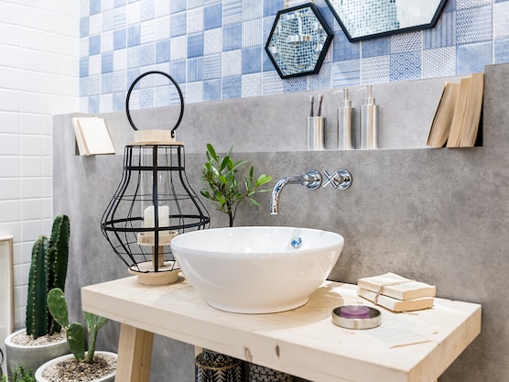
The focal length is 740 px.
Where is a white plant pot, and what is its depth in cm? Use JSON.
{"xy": [31, 354], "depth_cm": 238.7}
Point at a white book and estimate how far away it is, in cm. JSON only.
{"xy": [92, 136], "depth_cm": 253.7}
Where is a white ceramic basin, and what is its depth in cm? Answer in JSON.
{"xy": [257, 265], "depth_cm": 157.9}
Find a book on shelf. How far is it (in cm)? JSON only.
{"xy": [458, 114], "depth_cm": 171.7}
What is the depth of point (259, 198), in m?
2.059
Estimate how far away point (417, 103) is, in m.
1.873
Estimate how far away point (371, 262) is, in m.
1.870
